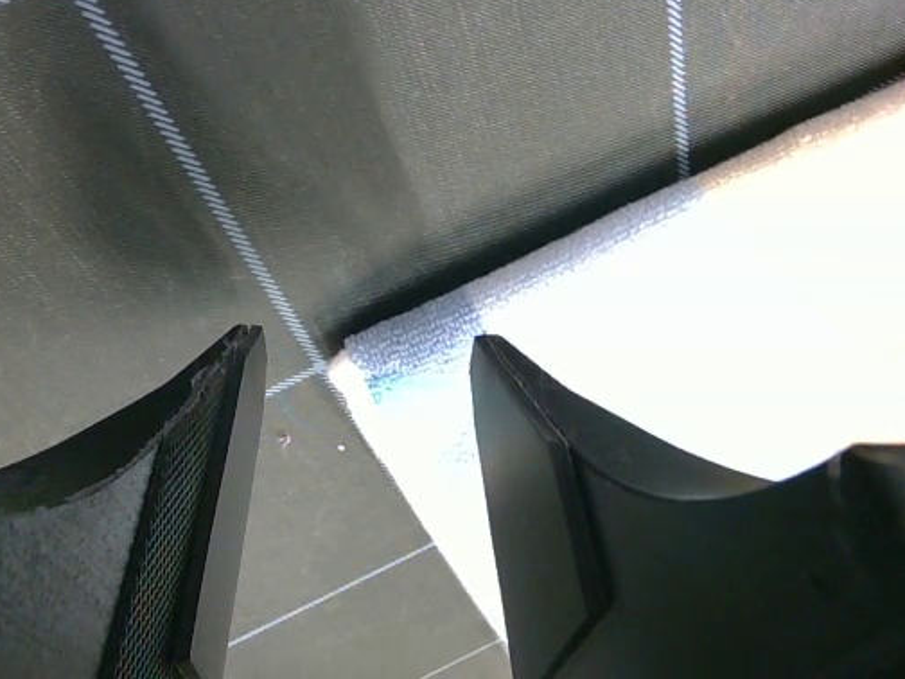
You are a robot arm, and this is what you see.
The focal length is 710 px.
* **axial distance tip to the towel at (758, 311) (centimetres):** 3.5
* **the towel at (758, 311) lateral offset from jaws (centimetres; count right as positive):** +11.3
